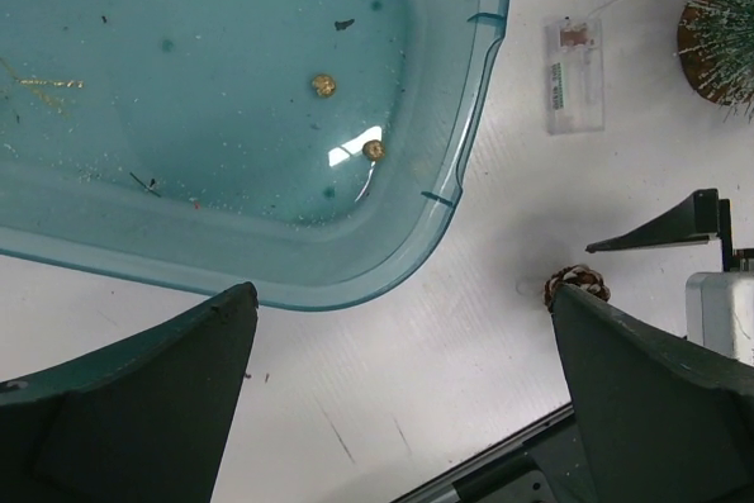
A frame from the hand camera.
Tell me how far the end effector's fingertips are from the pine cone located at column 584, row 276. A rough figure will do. 23 cm.
